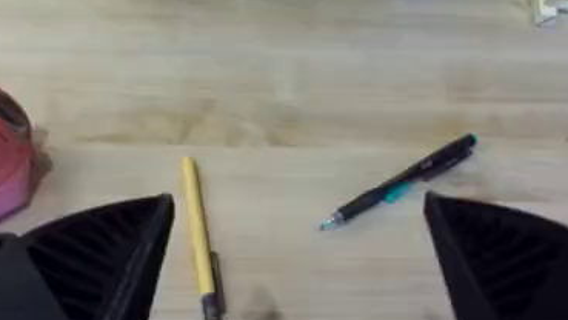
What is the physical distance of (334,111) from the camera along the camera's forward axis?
0.46 meters

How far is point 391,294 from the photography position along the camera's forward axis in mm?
387

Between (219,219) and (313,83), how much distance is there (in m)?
0.14

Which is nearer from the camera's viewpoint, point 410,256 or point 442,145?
point 410,256

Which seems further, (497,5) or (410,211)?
(497,5)

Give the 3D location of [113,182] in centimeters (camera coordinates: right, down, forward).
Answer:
(-13.0, 1.7, 43.0)

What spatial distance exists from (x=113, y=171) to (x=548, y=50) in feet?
1.27

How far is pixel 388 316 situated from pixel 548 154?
0.19 m

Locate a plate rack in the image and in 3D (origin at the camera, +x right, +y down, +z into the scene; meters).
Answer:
[545,2], at (0.235, -0.142, 0.500)

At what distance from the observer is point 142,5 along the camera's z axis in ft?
1.72

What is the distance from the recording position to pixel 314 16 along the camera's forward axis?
51.7 centimetres

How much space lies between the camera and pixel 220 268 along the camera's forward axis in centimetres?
39.6

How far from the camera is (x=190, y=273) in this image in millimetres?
395

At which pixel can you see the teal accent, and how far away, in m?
(394, 194), 0.418 m

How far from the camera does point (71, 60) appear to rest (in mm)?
490

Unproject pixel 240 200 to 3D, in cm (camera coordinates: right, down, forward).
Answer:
(-3.2, 3.1, 42.2)

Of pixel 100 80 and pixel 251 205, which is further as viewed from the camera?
pixel 100 80

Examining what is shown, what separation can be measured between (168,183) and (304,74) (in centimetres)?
14.9

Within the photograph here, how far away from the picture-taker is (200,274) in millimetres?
385
